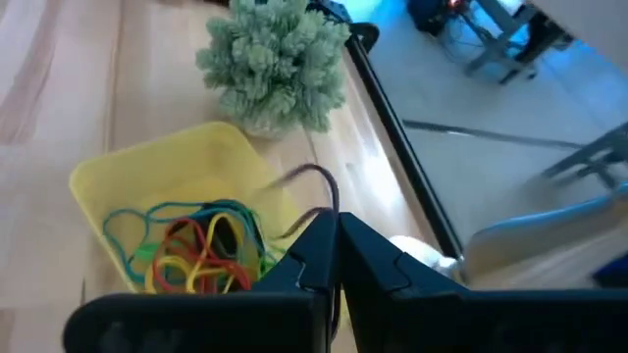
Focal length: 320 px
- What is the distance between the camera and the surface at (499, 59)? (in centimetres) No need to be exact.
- Approximately 316 cm.
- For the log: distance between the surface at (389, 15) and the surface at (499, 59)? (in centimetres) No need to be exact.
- Straight line: 119 cm.
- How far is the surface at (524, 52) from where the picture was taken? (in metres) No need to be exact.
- Close to 3.13 m.
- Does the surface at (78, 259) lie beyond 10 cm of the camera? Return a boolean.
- True
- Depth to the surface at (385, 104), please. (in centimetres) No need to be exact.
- Its depth is about 49 cm.
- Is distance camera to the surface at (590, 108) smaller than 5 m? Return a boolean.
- True
